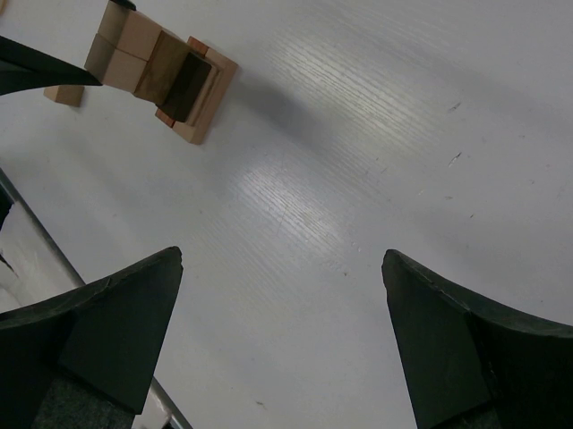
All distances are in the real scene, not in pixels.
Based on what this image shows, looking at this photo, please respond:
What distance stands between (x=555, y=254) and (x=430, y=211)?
8.1cm

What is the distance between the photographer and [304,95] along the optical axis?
0.305m

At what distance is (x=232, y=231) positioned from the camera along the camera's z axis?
0.343 m

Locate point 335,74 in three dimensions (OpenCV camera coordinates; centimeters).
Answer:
(3.5, -11.5, 29.1)

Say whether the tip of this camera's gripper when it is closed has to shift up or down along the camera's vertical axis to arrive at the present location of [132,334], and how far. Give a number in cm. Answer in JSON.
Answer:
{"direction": "down", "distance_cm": 1.9}

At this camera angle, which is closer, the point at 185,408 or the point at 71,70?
the point at 71,70

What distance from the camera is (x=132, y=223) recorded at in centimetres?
41.2

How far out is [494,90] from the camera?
238mm

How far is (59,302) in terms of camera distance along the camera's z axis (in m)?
0.088

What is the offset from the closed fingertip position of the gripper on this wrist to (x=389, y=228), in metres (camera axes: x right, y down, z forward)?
(0.079, -0.006, 0.124)

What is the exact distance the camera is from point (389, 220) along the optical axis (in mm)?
273

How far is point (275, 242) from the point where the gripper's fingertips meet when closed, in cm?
17.2

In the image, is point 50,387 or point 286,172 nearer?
point 50,387

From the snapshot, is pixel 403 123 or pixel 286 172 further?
pixel 286 172

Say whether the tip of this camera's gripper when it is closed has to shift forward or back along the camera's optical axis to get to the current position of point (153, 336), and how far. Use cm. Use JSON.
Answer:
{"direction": "back", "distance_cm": 2.8}

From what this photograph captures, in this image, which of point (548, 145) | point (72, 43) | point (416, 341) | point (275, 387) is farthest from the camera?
point (72, 43)

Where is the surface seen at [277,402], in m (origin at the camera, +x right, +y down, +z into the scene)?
(-0.014, 0.175, 0.322)

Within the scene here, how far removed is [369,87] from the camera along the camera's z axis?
278 millimetres

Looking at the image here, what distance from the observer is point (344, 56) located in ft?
0.944

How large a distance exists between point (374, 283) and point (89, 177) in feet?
1.253

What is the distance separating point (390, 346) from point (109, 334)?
0.758ft

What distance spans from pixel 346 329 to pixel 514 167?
0.174 meters

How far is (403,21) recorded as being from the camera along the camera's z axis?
0.870 feet

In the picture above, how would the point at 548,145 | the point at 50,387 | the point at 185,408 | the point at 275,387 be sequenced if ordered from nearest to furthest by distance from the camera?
1. the point at 50,387
2. the point at 548,145
3. the point at 275,387
4. the point at 185,408

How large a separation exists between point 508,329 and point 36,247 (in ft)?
1.968

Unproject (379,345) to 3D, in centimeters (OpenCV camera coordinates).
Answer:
(6.8, 10.6, 27.8)

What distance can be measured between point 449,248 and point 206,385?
277mm
